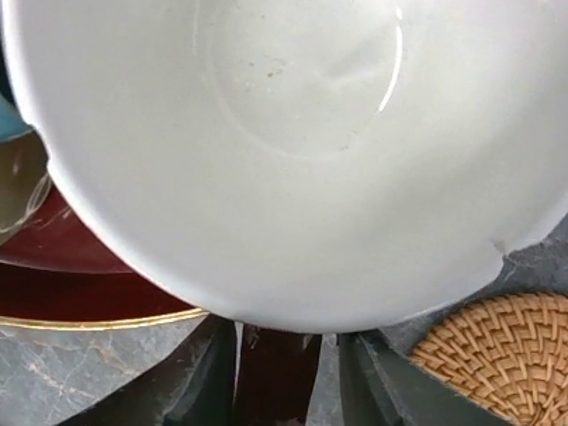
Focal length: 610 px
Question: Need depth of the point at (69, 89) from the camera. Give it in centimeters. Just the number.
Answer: 11.8

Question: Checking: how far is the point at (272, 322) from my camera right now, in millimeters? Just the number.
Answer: 119

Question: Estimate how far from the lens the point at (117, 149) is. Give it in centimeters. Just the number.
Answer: 12.5

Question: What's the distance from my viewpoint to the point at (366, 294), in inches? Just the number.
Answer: 4.7

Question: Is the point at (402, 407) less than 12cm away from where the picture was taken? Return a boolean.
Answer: True

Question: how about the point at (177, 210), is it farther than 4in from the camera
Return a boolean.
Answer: True

